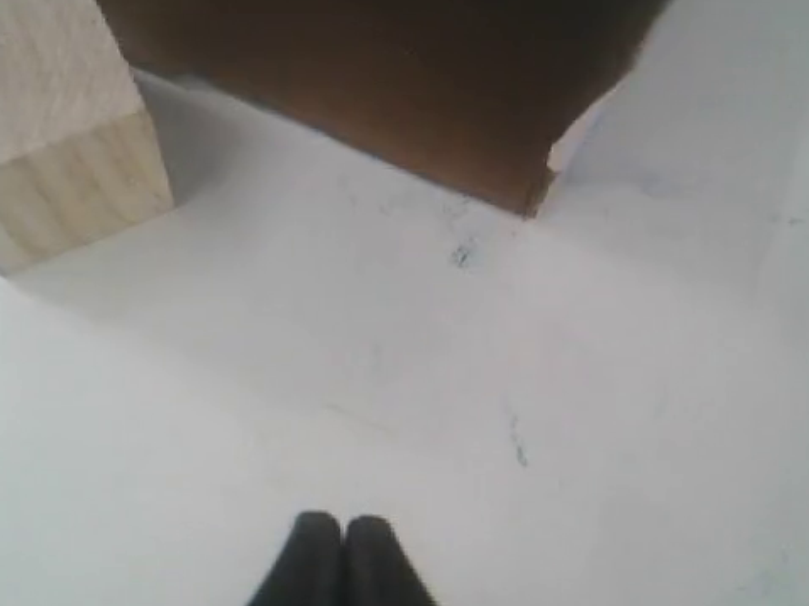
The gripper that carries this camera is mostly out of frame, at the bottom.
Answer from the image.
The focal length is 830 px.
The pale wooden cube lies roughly 16 cm from the fingertips.
